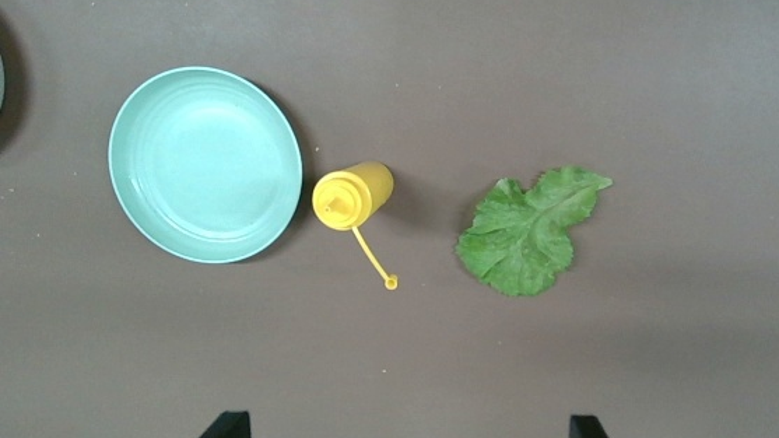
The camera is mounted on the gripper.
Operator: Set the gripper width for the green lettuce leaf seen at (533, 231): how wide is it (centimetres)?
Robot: 10cm
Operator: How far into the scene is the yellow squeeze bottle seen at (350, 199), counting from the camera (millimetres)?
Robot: 416mm
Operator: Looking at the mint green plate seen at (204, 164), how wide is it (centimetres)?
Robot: 20cm
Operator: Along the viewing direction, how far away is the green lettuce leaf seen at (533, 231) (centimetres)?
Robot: 56cm
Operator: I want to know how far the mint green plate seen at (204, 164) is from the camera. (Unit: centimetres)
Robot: 56cm
